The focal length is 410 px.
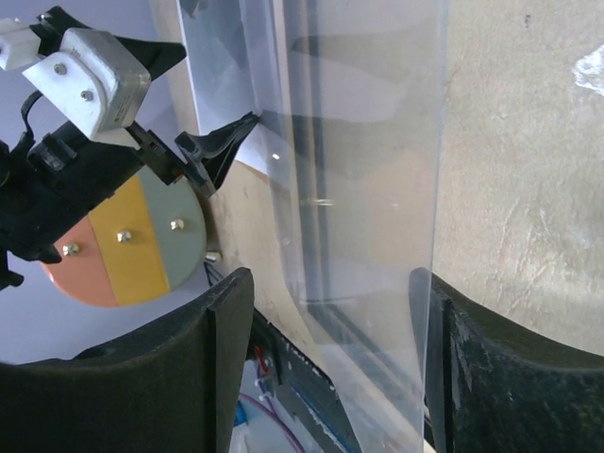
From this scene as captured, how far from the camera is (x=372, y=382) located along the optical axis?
0.31 meters

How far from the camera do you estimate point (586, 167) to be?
130mm

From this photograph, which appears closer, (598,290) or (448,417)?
(448,417)

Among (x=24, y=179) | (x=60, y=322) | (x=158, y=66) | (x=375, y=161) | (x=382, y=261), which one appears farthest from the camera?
(x=60, y=322)

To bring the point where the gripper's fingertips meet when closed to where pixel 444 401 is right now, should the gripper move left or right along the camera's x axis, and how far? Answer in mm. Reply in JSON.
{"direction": "right", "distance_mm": 26}

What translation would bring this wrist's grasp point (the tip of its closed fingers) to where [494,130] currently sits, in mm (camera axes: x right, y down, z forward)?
(67, -57, 11)

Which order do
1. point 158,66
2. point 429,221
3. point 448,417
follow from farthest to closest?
1. point 158,66
2. point 429,221
3. point 448,417

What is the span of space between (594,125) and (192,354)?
136mm

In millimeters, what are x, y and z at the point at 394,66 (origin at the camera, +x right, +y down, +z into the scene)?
(47, -81, 204)

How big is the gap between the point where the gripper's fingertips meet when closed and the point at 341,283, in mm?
178

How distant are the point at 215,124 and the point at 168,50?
15.9cm

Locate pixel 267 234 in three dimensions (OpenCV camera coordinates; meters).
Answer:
(-0.037, 0.009, 0.461)

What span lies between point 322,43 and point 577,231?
18.8 centimetres

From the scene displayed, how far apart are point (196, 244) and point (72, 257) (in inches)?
6.97

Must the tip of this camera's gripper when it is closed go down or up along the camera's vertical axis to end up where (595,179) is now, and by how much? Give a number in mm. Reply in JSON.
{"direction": "up", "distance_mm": 33}

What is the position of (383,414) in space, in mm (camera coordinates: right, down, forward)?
(63, 146, 310)

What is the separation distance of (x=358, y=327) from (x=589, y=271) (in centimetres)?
19.7

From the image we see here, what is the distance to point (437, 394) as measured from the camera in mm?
108

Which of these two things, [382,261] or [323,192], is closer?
[382,261]

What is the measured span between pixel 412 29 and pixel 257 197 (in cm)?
29.7

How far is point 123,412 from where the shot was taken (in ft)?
0.20

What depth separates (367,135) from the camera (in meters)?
0.24

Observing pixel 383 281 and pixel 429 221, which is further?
pixel 383 281

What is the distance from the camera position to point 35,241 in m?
0.30

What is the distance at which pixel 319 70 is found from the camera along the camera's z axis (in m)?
0.27

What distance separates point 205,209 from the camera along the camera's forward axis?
735 mm

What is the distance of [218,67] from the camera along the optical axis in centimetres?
45.5
